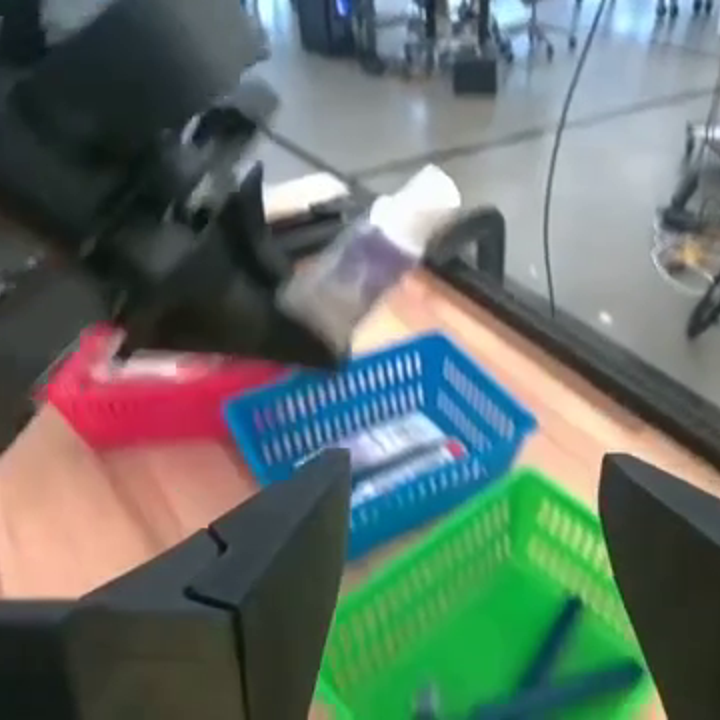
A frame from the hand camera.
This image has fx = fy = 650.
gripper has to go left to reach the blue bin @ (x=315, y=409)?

Yes

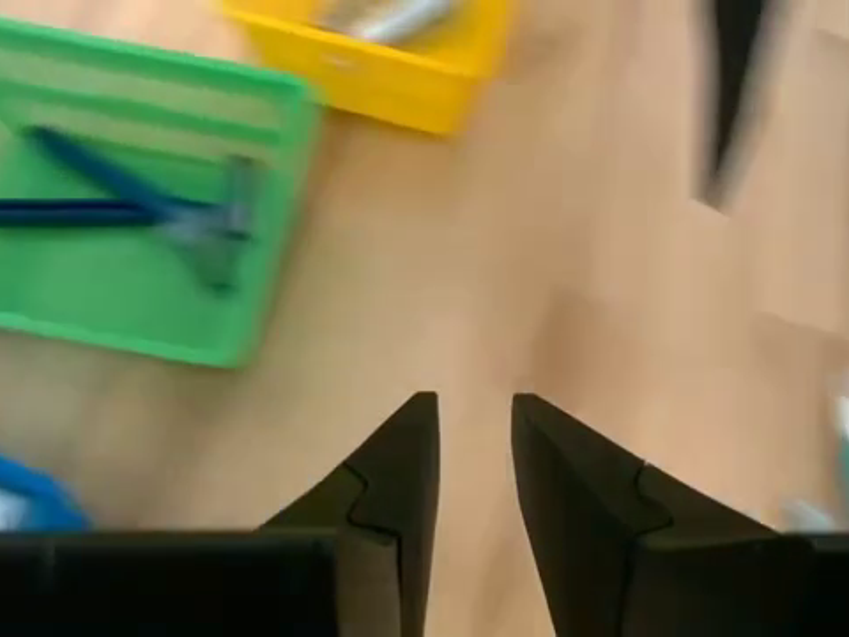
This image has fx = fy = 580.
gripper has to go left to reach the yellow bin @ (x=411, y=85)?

Yes

